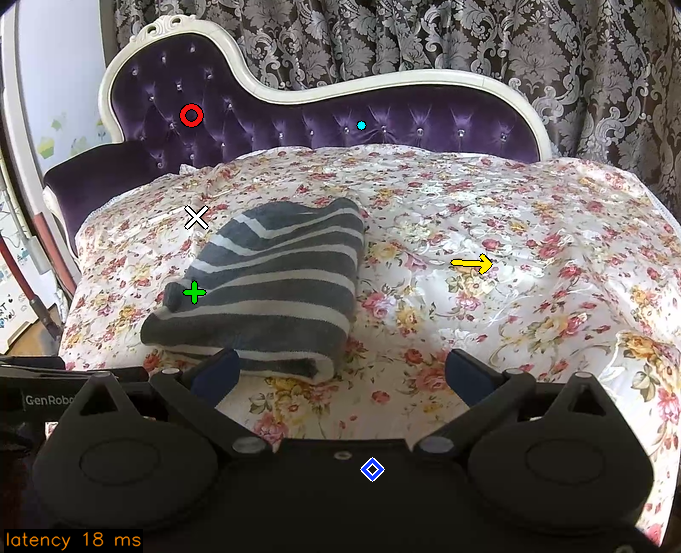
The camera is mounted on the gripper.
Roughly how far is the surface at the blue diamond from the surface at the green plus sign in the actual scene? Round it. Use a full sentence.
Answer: Between the surface at the blue diamond and the surface at the green plus sign, the distance is 0.24 m.
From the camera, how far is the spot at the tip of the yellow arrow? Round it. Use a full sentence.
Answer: The z-distance from the camera to the spot at the tip of the yellow arrow is 0.31 m.
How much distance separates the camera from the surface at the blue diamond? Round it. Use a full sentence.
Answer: Looking through the camera, the surface at the blue diamond is about 0.05 m away.
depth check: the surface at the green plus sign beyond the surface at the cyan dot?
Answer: No.
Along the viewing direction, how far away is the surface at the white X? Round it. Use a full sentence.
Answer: Relative to the camera, the surface at the white X sits at a depth of 0.45 m.
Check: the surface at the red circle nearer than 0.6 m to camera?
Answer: No.
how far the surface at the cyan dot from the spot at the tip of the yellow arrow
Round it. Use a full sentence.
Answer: The distance separating the surface at the cyan dot and the spot at the tip of the yellow arrow is roughly 0.53 m.
